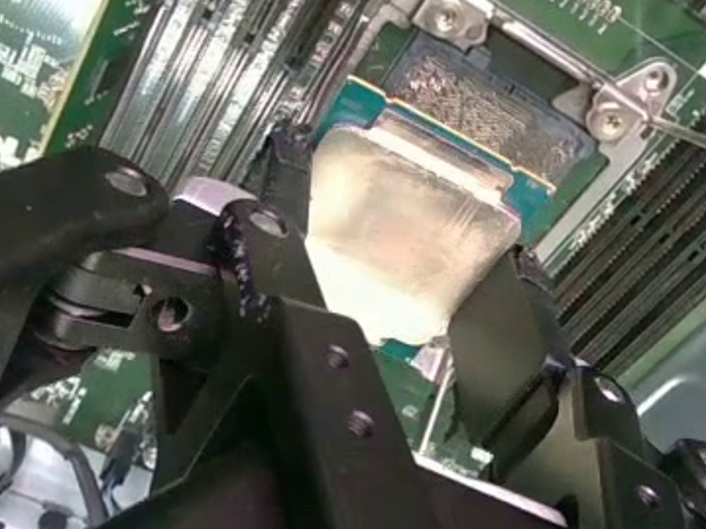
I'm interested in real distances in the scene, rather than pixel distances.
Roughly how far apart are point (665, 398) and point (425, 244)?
4.55 inches

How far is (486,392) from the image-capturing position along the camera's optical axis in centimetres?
13.6

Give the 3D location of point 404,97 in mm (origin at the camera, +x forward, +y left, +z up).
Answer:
(181, -12, 39)

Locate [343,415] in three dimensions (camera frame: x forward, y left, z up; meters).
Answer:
(0.078, 0.001, -0.015)

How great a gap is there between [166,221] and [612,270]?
5.38 inches

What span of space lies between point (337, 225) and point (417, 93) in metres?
0.050

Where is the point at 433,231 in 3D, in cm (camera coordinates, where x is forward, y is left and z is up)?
(14.7, -1.5, 0.6)

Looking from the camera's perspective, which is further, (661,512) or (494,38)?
(494,38)

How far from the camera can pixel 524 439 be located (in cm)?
12.1

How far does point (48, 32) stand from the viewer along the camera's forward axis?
17.7 cm

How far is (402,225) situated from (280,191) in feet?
0.096

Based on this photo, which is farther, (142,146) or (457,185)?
(142,146)

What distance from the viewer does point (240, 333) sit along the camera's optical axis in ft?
0.314

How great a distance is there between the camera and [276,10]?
172 millimetres

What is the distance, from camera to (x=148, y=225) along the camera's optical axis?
102 mm

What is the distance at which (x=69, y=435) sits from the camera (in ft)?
0.823

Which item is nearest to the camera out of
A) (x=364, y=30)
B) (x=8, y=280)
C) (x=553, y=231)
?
(x=8, y=280)

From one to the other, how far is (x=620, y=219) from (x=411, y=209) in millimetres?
80

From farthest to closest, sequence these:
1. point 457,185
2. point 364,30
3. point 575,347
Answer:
point 575,347
point 364,30
point 457,185

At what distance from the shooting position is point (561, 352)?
12.8 centimetres

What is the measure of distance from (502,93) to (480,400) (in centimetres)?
7.7

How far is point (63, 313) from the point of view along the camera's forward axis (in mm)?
96

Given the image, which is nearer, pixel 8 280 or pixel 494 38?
pixel 8 280
